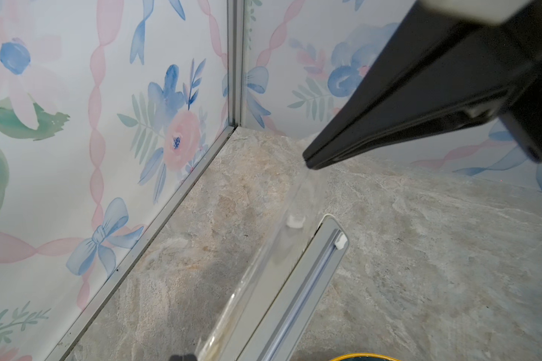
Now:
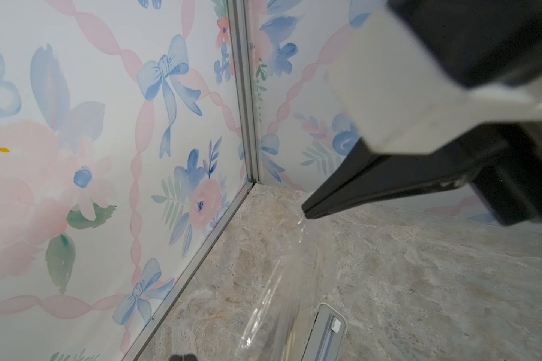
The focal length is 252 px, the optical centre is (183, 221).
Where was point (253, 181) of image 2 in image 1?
[234, 125]
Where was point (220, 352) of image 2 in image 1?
[197, 304]
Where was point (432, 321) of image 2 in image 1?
[419, 270]
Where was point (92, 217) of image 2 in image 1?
[33, 124]
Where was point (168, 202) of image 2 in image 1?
[139, 129]
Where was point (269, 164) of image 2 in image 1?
[253, 105]
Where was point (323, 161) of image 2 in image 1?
[314, 104]
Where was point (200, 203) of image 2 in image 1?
[176, 140]
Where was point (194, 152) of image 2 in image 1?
[173, 69]
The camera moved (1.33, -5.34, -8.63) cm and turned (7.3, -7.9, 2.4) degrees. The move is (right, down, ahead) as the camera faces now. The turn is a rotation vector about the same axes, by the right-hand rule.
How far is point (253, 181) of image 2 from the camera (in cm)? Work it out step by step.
Same point in image 1: (234, 125)
Lens distortion: small, but non-square pixels can throw off triangulation
Depth by eye ~ 81.6 cm
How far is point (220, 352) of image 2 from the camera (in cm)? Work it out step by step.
Same point in image 1: (197, 304)
Lens distortion: small, but non-square pixels can throw off triangulation
Depth by eye ~ 47.3 cm
